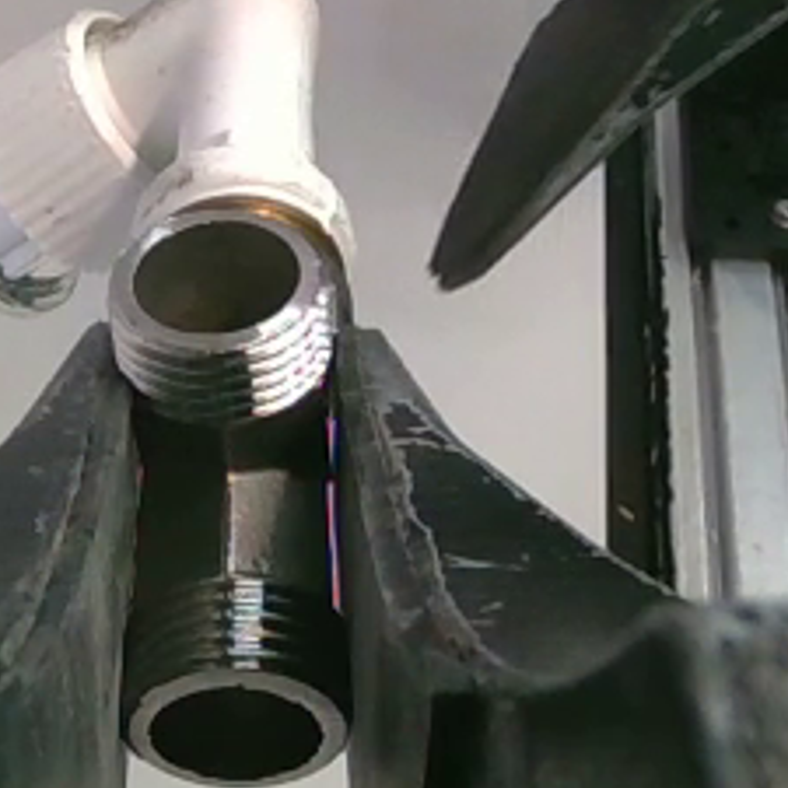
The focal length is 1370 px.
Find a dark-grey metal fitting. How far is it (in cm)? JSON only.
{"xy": [236, 646], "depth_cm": 11.5}
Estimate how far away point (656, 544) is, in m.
0.458
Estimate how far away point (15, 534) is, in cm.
9.0
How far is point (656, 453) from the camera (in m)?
0.479
